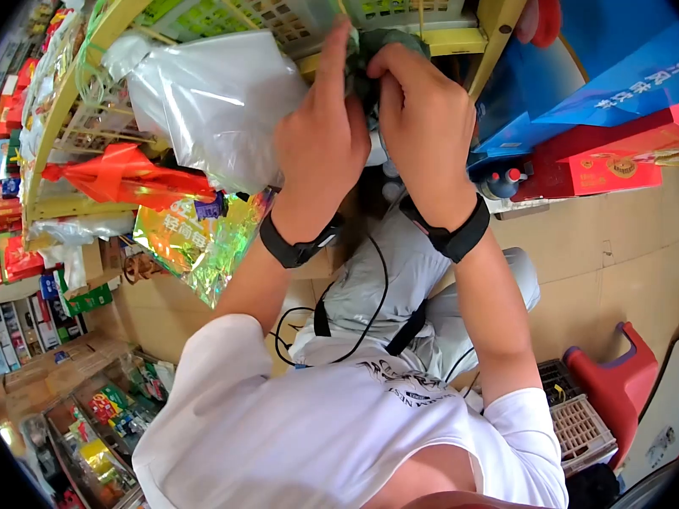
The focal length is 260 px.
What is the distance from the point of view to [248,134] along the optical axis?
0.735 ft

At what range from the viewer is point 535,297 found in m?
0.466

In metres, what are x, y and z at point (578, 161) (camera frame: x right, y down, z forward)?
(0.408, -0.152, 0.280)

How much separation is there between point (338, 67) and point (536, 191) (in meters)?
0.546

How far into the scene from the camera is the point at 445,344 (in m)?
0.472

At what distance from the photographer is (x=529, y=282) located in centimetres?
44.8

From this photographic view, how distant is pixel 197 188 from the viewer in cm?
39.8

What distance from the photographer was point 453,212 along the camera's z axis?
203 mm

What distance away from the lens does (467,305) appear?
0.830 ft

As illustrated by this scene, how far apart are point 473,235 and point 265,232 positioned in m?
0.204

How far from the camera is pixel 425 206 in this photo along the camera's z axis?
211mm

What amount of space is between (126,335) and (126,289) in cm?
37.3

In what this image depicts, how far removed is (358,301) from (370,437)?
1.005ft

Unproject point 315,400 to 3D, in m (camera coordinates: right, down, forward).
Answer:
(-0.024, 0.142, 0.226)

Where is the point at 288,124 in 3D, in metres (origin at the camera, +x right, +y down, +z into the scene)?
(-0.042, -0.104, 0.188)

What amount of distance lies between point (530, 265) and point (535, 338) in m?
0.518

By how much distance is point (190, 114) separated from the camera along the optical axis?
0.540 ft
